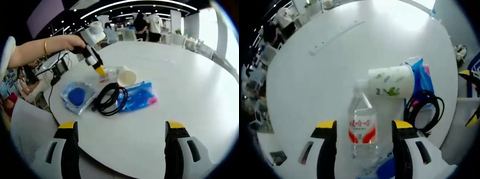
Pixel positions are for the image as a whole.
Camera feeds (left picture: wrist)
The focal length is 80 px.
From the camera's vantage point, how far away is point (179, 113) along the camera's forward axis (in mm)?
186

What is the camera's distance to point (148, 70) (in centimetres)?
37.0

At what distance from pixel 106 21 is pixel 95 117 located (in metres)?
4.017

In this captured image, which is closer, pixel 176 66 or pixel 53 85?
pixel 176 66

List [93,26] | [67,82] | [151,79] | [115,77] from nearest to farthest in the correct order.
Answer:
[93,26], [151,79], [115,77], [67,82]

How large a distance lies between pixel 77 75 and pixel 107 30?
8.831ft

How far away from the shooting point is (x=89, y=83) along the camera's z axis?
35.5 centimetres

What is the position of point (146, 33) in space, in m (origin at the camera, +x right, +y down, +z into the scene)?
(0.816, -1.718, 1.981)

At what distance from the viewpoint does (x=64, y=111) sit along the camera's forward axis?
24.2 cm

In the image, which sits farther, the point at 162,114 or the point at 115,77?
the point at 115,77

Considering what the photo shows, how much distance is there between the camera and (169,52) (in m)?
0.559

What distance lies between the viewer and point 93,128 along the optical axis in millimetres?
194

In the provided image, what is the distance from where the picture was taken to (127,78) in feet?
0.946

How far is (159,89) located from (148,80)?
2.57 inches

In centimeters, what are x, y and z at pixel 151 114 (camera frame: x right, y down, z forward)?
(8.8, 7.5, 20.7)

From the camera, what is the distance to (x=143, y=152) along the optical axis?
13.2 centimetres

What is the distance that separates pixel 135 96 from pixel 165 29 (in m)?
5.704
